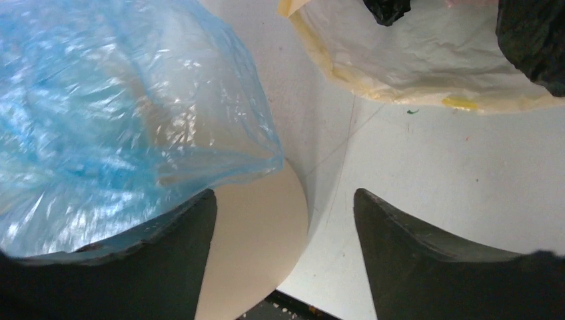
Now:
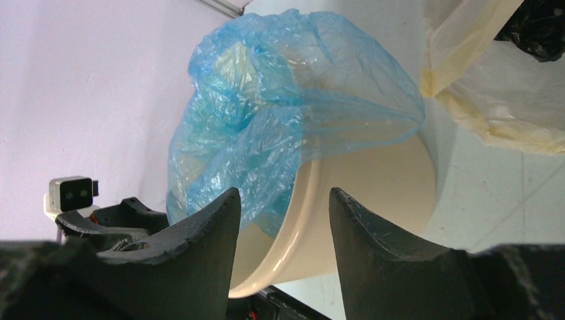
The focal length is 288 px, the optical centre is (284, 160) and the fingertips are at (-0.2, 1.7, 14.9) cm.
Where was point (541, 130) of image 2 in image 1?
[367, 78]
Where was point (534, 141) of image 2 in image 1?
[361, 86]
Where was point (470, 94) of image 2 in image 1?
[323, 33]
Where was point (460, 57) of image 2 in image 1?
out of view
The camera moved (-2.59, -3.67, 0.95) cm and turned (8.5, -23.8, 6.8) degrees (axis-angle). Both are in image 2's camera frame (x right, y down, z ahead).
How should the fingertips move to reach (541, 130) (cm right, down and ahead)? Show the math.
Same point in image 1: (367, 78)
Lens distortion: small
With the camera's turn undone = (367, 78) rotated by (-8.5, 23.8, -6.8) degrees = (506, 91)
Disparity in y = 91 - 130 = -39 px
Pixels from centre = 91 - 160 = -69 px
Depth = (focal length × move down - pixels from centre × move ahead) / disparity = (288 × (-3.67) - (-69) × 0.95) / (-39) = (-1056.96 - (-65.55)) / (-39) = -991.41 / (-39) = 25.4 cm
Right of the camera ≈ 22.9 cm
Down from the camera ≈ -2.7 cm
Offset = (right, down, depth) - fingertips = (22.9, -2.7, 25.4) - (-0.2, 1.7, 14.9) = (23.1, -4.4, 10.5) cm
If I closed now, would that point be between the fingertips? no
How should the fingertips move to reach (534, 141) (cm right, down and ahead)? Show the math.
Same point in image 1: (361, 86)
Lens distortion: small
With the camera's turn undone = (361, 86) rotated by (-8.5, 23.8, -6.8) degrees = (500, 101)
Disparity in y = 101 - 141 = -40 px
Pixels from centre = 101 - 160 = -59 px
Depth = (focal length × move down - pixels from centre × move ahead) / disparity = (288 × (-3.67) - (-59) × 0.95) / (-40) = (-1056.96 - (-56.05)) / (-40) = -1000.91 / (-40) = 25.0 cm
Right of the camera ≈ 22.0 cm
Down from the camera ≈ -1.7 cm
Offset = (right, down, depth) - fingertips = (22.0, -1.7, 25.0) - (-0.2, 1.7, 14.9) = (22.2, -3.4, 10.1) cm
If I closed now, would that point be between the fingertips? no
